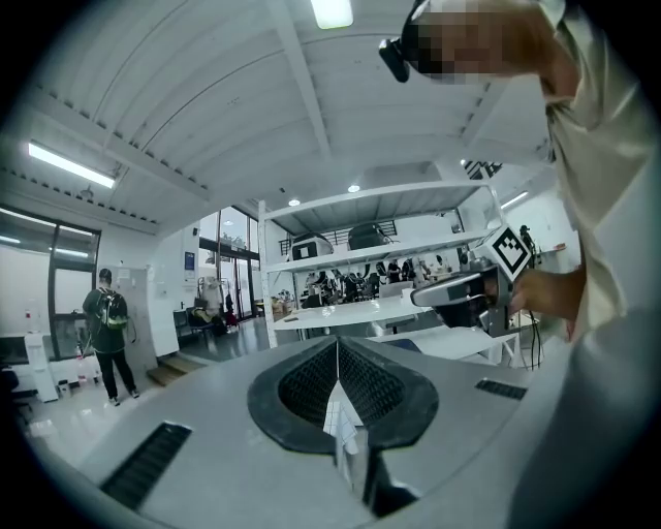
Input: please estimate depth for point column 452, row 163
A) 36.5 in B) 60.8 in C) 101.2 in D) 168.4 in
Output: B) 60.8 in
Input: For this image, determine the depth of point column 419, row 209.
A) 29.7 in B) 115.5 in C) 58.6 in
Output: C) 58.6 in
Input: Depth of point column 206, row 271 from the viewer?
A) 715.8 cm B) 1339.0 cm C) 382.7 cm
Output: C) 382.7 cm
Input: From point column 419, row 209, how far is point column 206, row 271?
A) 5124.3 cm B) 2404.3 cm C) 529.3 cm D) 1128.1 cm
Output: C) 529.3 cm
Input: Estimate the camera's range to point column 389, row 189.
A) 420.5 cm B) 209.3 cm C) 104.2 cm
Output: C) 104.2 cm
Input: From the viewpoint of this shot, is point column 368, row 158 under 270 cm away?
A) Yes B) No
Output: A) Yes
